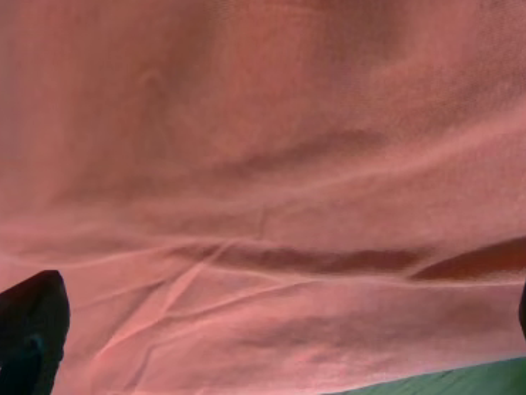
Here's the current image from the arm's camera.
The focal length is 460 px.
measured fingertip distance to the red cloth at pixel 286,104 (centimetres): 8.5
